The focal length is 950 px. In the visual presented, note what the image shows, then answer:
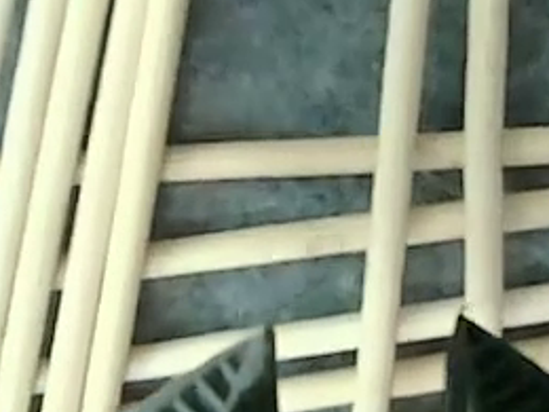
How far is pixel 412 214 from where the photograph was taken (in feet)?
0.471

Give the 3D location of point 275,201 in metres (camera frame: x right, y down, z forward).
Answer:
(0.000, -0.001, 0.148)

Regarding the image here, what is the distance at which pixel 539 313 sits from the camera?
0.466 feet

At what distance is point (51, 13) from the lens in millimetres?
144

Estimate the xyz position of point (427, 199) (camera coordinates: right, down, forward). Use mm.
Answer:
(23, -1, 145)

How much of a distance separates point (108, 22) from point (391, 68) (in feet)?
0.140

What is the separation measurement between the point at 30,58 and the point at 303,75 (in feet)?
0.131

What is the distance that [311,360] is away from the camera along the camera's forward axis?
15.1 cm

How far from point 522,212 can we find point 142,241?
5.8 cm

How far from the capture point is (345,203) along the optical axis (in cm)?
14.7

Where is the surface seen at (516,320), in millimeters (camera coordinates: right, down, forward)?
(37, 17, 143)

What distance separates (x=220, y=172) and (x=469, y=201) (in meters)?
0.038

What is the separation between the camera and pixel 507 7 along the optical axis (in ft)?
0.449

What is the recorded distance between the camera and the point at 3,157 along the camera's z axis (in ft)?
0.488

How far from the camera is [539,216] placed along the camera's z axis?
0.140m

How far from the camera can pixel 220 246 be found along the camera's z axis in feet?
0.486
